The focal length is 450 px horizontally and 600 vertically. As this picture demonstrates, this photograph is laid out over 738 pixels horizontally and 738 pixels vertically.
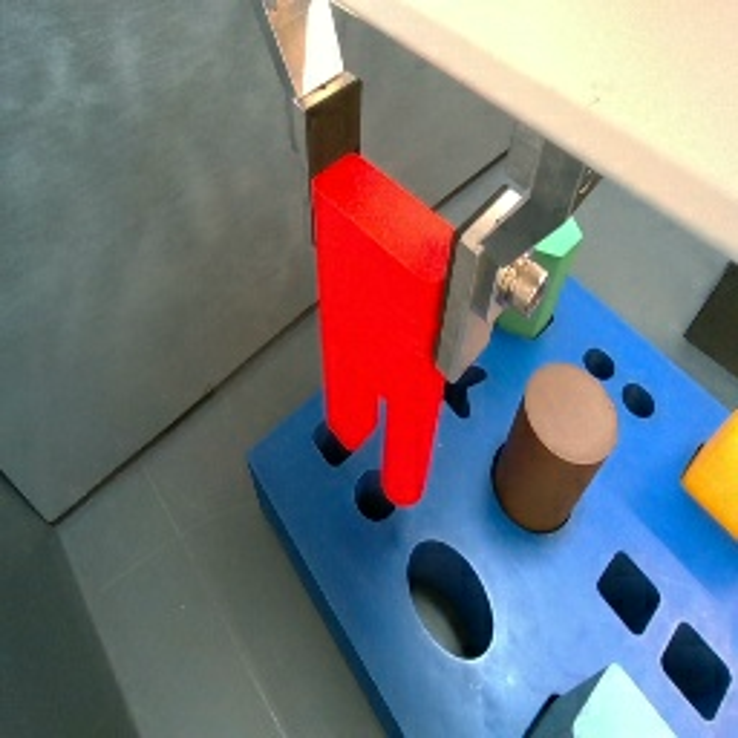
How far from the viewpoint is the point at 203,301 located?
310 mm

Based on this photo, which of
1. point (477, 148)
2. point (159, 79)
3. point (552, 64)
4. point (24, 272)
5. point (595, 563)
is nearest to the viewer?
point (552, 64)

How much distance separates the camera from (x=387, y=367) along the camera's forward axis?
0.148 meters

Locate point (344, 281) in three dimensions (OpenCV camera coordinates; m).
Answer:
(-0.005, -0.022, 0.145)

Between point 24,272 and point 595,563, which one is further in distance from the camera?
point 24,272

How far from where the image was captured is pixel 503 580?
213mm

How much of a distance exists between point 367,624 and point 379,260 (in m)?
0.132

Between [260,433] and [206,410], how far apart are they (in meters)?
0.043

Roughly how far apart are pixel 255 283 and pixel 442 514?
7.31 inches

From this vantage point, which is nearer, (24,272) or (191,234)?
(24,272)

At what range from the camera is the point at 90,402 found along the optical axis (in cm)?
27.7

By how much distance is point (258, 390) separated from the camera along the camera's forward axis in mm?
323

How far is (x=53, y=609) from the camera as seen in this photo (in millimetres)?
225

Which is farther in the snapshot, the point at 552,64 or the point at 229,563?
the point at 229,563

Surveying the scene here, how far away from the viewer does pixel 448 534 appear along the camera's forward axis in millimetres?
223

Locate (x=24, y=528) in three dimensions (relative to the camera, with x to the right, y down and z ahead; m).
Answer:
(-0.184, 0.064, 0.244)

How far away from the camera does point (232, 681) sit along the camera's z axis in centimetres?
23.6

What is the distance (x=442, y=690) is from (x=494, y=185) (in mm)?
360

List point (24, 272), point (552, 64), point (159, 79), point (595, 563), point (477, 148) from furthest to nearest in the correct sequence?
1. point (477, 148)
2. point (159, 79)
3. point (24, 272)
4. point (595, 563)
5. point (552, 64)

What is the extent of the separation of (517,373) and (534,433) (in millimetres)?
82

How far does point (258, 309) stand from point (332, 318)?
7.17 inches

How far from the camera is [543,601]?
0.683 feet

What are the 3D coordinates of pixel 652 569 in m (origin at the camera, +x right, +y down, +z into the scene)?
(0.141, 0.071, 0.216)
